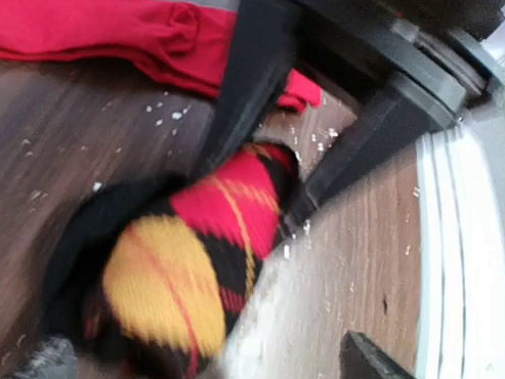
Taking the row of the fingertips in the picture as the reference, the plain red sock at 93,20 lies above it.
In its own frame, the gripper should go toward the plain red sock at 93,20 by 70 mm left and 95 mm up.
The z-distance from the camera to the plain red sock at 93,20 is 185 mm.
